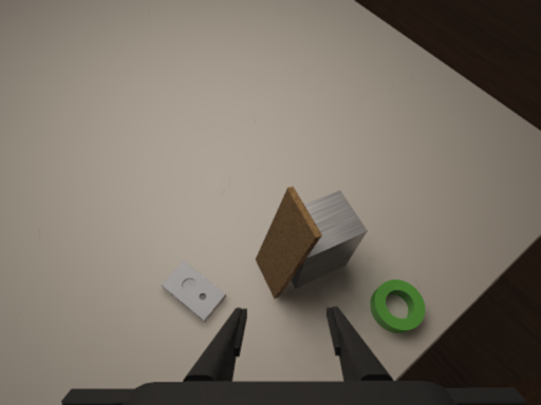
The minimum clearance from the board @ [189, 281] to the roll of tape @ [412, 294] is 166 mm.
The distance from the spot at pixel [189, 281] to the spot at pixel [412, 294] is 254 mm.
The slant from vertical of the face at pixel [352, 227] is 90°.
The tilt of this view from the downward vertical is 30°.
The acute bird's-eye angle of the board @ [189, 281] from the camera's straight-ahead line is 57°.
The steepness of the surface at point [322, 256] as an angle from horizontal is 89°.
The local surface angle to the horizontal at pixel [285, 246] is 78°.
